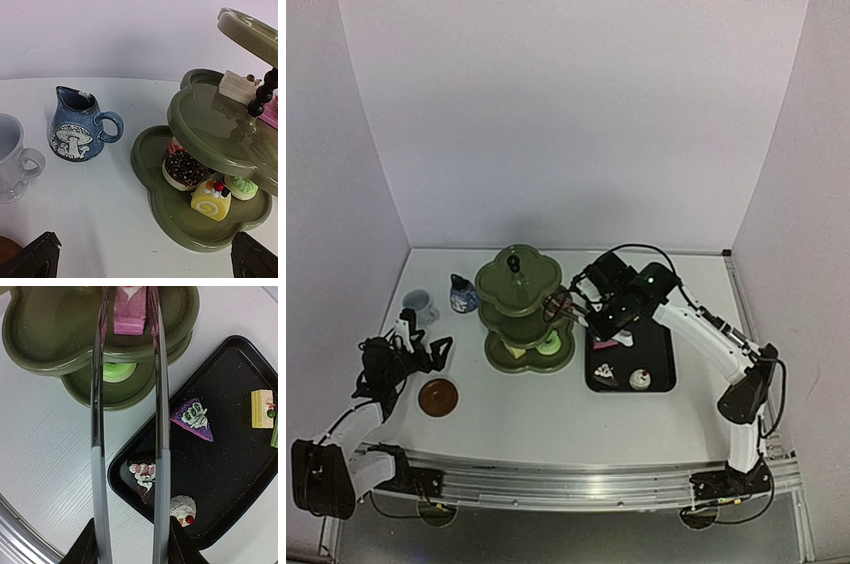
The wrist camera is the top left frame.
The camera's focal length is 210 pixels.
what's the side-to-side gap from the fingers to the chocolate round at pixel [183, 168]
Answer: 5.8 cm to the right.
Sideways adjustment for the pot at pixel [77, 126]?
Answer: 9.7 cm to the left.
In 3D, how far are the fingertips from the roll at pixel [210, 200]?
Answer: About 20.4 cm.
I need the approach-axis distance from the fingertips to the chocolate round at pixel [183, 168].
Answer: About 20.6 cm.
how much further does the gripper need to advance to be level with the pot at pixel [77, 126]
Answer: About 19.6 cm.
